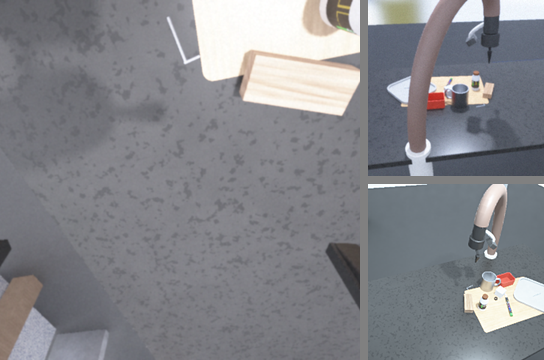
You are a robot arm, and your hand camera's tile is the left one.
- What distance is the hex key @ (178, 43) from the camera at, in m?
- ~0.281 m
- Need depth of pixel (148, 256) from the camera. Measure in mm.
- ~478 mm
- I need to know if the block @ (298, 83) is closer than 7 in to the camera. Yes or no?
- No
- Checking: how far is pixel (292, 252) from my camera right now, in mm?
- ~462 mm
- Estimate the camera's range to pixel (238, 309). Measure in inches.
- ~22.3 in
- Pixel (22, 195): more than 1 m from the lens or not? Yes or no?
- Yes
